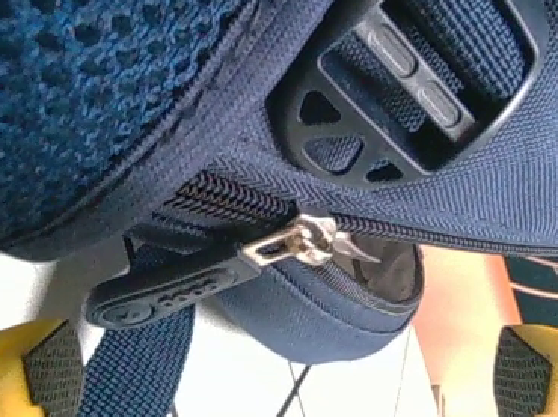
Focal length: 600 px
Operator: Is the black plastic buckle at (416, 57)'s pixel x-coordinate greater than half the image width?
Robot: Yes.
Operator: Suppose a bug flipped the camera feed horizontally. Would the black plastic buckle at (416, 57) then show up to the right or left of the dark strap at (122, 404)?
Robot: Left.
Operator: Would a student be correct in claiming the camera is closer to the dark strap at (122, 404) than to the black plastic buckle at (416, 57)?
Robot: No.
